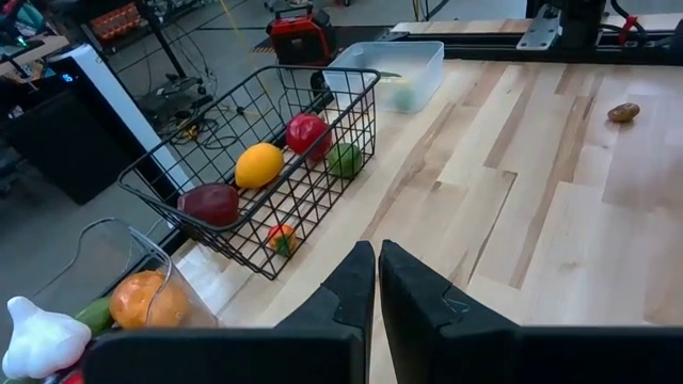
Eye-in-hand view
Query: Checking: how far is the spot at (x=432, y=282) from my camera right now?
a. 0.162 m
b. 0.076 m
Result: b
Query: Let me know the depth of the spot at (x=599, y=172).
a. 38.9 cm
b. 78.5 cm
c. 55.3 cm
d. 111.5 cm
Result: a
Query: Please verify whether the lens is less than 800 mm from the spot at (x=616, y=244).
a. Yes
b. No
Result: a
